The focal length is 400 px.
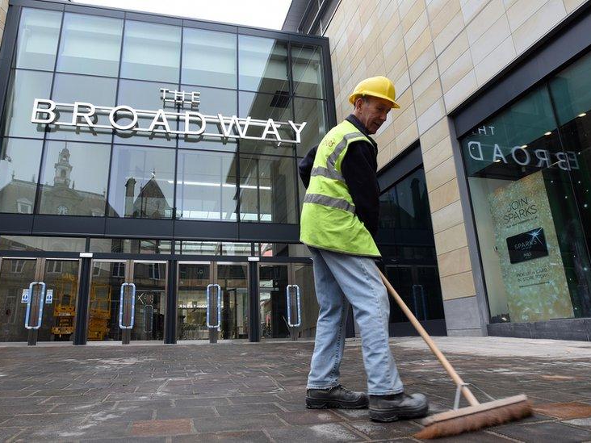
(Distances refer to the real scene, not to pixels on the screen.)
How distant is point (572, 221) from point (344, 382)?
17.5ft

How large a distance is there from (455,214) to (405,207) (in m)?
2.41

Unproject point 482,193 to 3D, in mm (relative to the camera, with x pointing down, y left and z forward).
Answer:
(-577, -3762, 8430)

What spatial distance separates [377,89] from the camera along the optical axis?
2463mm

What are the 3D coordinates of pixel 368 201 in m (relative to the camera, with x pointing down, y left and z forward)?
(-0.11, -0.40, 2.26)

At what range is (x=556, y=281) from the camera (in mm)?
6773

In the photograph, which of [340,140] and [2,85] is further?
[2,85]

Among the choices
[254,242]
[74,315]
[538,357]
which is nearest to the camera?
[538,357]

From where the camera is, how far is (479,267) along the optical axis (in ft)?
27.1

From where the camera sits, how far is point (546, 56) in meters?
7.08

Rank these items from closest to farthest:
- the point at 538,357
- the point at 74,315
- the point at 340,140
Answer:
1. the point at 340,140
2. the point at 538,357
3. the point at 74,315

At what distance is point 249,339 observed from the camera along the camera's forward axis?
1153 centimetres

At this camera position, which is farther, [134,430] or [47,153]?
[47,153]

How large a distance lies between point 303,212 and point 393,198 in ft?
31.2

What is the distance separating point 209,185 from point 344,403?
11052 millimetres

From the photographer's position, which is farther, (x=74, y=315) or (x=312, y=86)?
(x=312, y=86)

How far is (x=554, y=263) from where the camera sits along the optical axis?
685cm

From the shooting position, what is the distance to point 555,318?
666cm

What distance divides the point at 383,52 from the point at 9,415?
11.8 m

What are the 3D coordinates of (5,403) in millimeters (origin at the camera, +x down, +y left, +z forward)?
(1183, 1889, 2409)

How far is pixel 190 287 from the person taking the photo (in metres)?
11.5

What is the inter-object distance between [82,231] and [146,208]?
192 cm

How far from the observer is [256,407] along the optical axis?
7.41 ft
